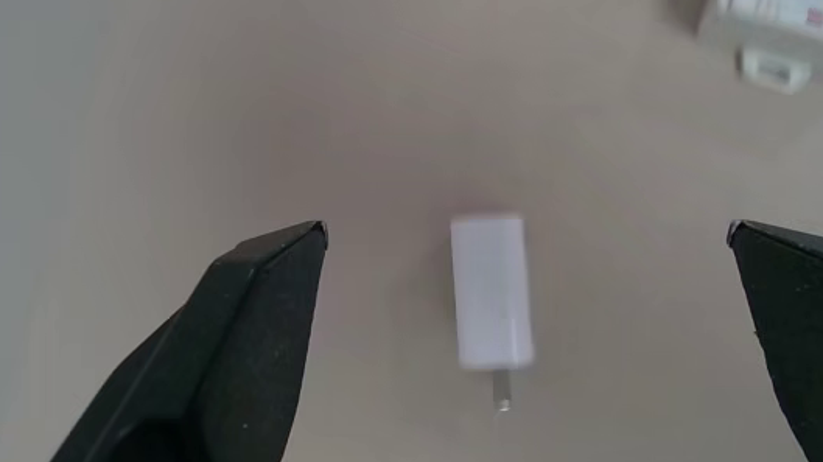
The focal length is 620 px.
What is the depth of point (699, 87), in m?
0.210
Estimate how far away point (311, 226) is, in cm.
9.9
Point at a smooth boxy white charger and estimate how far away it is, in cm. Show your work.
Position in the image: (487, 241)
Endpoints: (457, 316), (530, 310)
Apparent size = sqrt((530 - 457)^2 + (316 - 310)^2) = 73 px
True size ≈ 2.2 cm
Distance from the camera = focal length * true size / apparent size = 620 * 2.2 / 73 = 18.7 cm
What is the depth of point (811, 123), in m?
0.204
